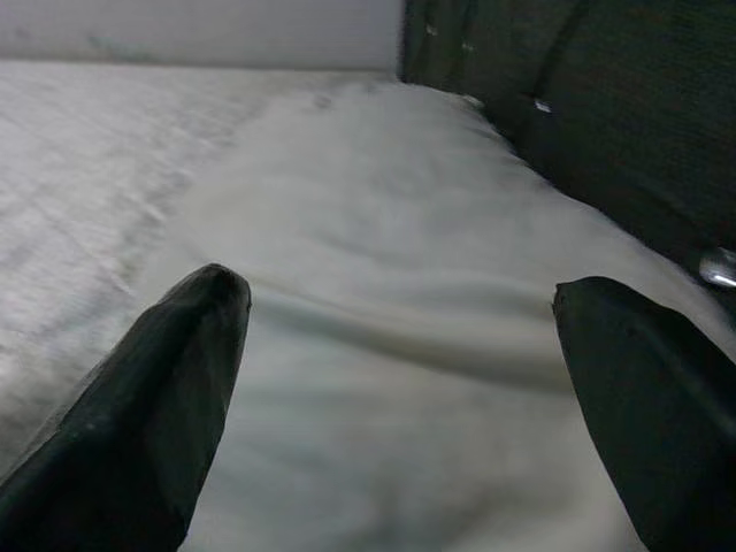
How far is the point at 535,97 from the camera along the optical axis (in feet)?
1.386

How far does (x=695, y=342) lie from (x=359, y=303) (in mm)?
142

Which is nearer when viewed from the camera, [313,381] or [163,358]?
[163,358]

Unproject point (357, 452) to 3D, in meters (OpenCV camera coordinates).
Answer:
(-0.004, 0.070, 0.181)

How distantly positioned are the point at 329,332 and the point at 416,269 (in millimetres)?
49

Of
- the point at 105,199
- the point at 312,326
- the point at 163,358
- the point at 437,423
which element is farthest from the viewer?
the point at 105,199

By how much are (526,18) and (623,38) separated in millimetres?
175

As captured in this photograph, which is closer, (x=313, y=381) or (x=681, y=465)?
(x=681, y=465)

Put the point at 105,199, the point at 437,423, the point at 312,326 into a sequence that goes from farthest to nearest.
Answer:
the point at 105,199, the point at 312,326, the point at 437,423

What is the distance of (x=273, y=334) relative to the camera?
0.678 feet

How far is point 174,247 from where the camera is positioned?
297 millimetres

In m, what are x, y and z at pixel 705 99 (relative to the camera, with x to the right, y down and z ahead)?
(0.166, -0.085, 0.230)

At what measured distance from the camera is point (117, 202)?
1.964ft

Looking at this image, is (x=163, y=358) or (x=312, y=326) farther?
(x=312, y=326)

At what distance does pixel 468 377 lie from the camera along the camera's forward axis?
179 mm

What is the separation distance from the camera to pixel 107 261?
0.491 meters

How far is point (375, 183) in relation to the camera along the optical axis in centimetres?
27.7

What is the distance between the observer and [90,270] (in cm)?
47.6

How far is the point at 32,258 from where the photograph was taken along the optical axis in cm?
48.6

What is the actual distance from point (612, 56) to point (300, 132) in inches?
8.86

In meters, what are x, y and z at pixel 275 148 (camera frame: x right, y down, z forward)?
(-0.071, -0.093, 0.355)

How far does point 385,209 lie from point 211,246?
0.104m

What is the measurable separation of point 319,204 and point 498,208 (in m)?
0.101
